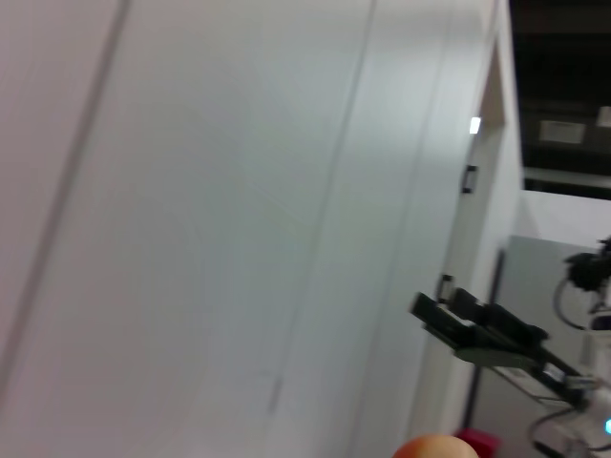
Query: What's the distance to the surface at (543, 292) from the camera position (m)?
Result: ~1.21 m.
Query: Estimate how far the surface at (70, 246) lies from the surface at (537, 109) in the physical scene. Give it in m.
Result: ~1.77 m.
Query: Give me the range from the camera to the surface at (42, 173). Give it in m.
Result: ~0.23 m.
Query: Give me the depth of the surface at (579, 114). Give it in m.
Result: ~1.72 m.
